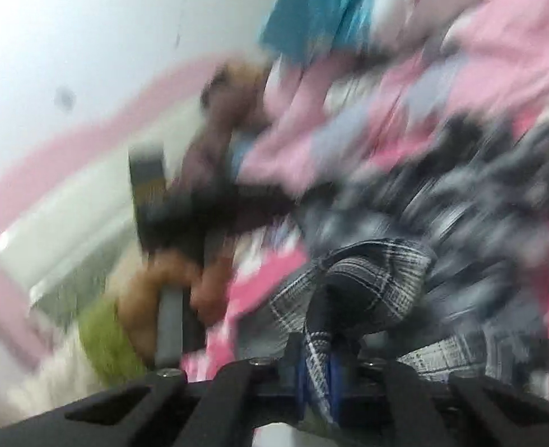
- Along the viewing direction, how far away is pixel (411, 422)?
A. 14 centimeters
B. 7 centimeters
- B
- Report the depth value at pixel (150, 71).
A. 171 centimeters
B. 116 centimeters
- A
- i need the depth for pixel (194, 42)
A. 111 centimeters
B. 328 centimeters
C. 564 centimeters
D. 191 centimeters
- D
